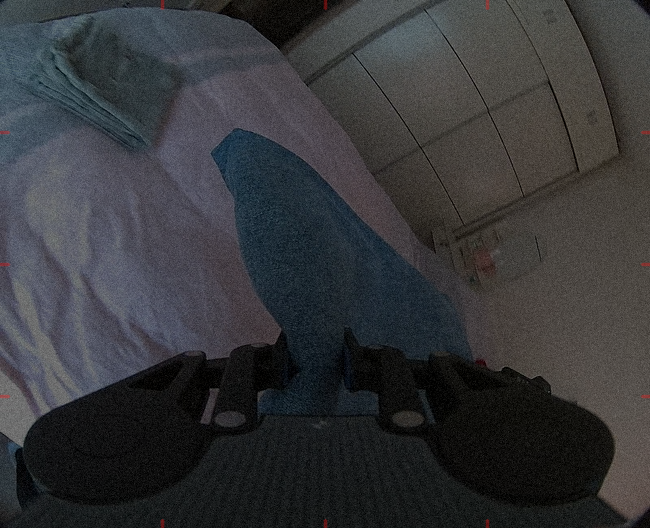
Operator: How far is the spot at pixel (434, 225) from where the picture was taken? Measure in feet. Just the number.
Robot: 8.1
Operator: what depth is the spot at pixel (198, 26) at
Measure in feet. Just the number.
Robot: 2.0
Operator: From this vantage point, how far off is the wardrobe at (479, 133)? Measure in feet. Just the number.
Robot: 6.2
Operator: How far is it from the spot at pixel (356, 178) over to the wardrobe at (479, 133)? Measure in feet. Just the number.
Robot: 4.7
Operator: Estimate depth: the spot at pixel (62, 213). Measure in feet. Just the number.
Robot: 0.9
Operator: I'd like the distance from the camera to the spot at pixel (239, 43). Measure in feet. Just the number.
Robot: 2.6
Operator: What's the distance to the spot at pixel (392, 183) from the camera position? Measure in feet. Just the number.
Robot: 7.6
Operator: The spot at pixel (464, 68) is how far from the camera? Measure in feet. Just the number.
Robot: 5.3
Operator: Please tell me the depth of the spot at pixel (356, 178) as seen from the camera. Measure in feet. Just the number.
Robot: 3.8
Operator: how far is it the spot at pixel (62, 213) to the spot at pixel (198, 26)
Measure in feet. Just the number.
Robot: 2.3
